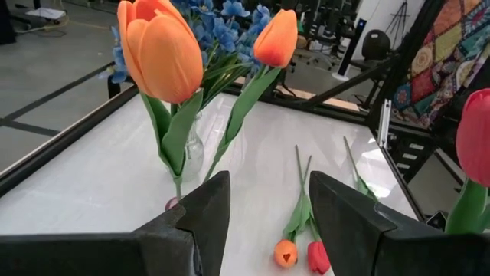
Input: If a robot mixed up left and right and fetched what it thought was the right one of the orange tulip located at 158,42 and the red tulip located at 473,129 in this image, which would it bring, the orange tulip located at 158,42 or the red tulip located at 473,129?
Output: the orange tulip
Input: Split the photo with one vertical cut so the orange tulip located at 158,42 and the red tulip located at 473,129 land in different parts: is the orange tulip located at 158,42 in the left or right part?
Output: left
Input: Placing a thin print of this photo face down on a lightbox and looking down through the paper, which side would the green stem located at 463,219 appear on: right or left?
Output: left
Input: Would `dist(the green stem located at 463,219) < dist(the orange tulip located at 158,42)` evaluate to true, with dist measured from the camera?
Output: no
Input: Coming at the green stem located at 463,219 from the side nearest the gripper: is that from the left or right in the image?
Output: left
